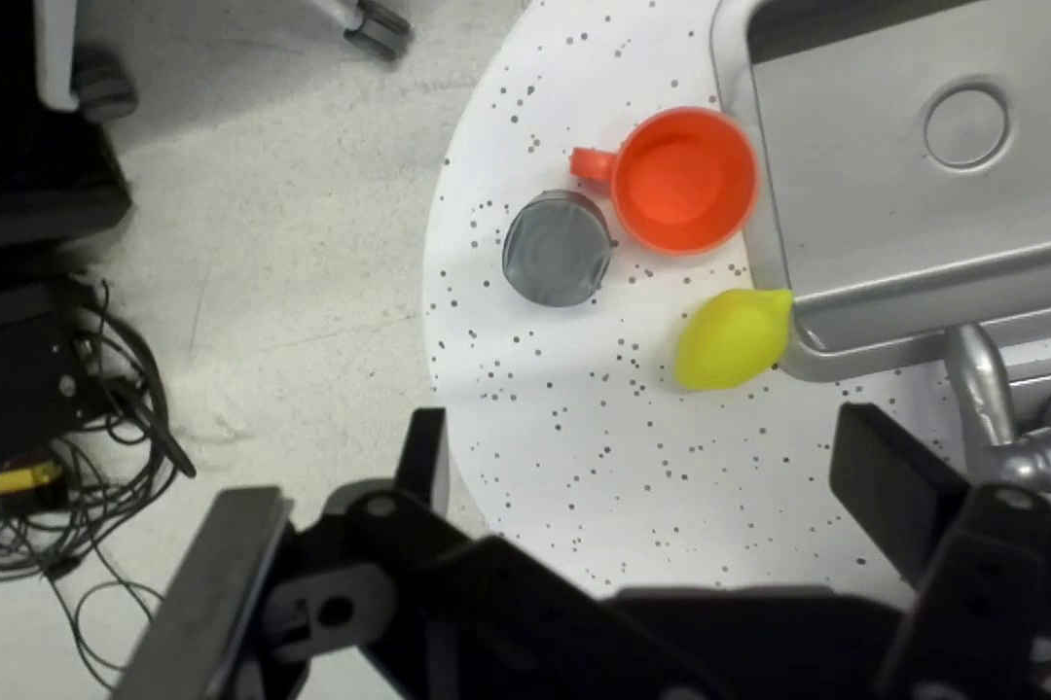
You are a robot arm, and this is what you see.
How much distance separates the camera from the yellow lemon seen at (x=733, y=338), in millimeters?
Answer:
~300 millimeters.
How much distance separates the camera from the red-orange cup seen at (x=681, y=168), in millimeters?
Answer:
~304 millimeters.
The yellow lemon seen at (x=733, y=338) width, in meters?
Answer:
~0.046 meters.
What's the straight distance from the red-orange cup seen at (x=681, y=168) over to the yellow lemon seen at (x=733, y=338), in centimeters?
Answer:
~7.6 centimeters.
